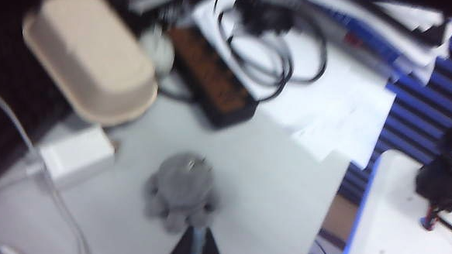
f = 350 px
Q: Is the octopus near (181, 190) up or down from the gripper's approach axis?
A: To aim directly at the octopus near (181, 190), the end effector must shift, in its own frame, down.
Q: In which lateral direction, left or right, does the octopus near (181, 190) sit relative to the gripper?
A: Relative to the gripper, the octopus near (181, 190) is on the left.
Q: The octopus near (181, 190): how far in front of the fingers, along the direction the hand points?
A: Only counting the approach direction, the octopus near (181, 190) is forward of the fingertip plane by 21.3 centimeters.
